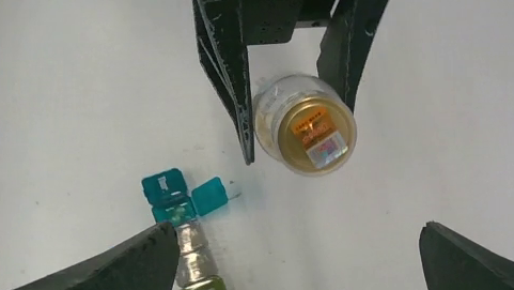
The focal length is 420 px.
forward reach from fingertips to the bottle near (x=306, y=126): 6.0 cm
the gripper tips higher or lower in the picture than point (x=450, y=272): higher
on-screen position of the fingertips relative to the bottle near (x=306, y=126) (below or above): below
